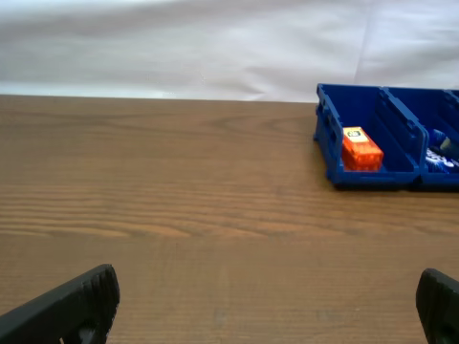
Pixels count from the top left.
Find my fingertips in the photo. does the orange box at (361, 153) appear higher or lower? The orange box at (361, 153) is higher in the photo.
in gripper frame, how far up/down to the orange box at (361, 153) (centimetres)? Move the gripper 7.2 cm down.
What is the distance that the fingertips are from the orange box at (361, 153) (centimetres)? Estimated at 30.8 cm.
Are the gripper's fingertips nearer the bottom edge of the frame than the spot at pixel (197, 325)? No.
